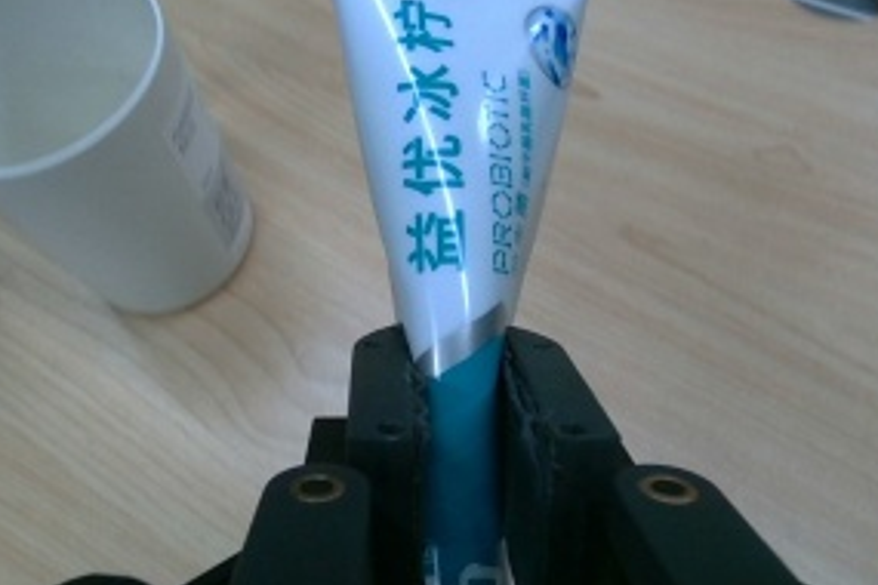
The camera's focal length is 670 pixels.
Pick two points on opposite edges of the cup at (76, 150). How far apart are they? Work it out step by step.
Physical size ≈ 6.8 cm
Endpoints: (17, 226), (169, 32)
Size in pixels = √((169 - 17)² + (226 - 32)²) = 246 px
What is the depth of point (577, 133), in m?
0.267
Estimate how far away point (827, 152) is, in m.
0.252
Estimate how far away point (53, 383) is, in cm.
25.2
